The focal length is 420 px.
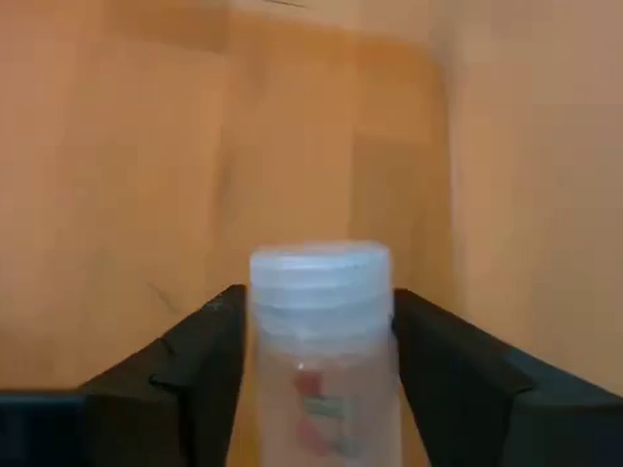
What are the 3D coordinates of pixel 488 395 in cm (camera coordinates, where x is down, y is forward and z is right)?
(2.4, 6.3, 2.6)

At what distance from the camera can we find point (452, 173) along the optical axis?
0.161 metres

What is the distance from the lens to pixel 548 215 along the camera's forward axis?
0.171 m

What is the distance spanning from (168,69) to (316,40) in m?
0.054

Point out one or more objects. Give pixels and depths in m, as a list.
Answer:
- white cap [319,340]: 0.093 m

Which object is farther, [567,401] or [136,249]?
[136,249]

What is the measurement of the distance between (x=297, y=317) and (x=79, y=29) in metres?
0.114

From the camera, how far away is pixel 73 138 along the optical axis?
0.122 metres

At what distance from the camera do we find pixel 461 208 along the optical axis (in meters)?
0.159

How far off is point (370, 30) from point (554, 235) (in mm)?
107

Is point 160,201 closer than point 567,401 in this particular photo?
No

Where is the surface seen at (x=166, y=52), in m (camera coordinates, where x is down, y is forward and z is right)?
(-0.060, 0.135, -0.048)

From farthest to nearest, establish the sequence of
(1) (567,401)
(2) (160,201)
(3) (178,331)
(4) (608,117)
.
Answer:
1. (4) (608,117)
2. (2) (160,201)
3. (3) (178,331)
4. (1) (567,401)

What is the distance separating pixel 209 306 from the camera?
9.3 cm

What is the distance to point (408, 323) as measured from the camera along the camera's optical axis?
3.63 inches

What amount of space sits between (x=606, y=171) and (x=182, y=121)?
0.571 feet

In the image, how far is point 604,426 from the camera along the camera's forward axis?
43mm

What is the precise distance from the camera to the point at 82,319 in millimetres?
114
